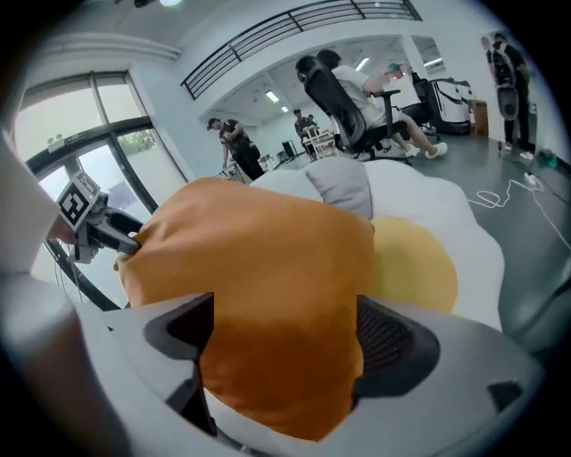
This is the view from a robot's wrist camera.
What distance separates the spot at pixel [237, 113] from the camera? 3.85m.
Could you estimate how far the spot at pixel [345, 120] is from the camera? 0.77m.
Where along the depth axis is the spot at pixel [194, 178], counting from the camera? 2.34m.
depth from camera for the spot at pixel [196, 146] 2.40m.
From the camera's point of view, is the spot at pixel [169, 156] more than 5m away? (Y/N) N.
